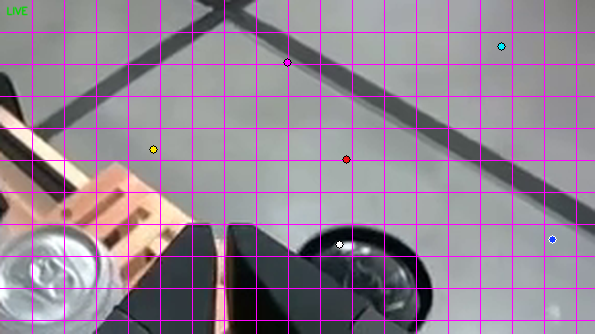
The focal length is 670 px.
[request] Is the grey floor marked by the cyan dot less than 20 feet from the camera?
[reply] yes
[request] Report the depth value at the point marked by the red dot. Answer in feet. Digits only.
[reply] 6.0
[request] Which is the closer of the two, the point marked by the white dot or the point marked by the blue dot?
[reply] point marked by the white dot
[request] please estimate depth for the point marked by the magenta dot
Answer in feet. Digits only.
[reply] 6.7
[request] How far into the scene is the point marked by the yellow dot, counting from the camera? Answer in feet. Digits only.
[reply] 5.9
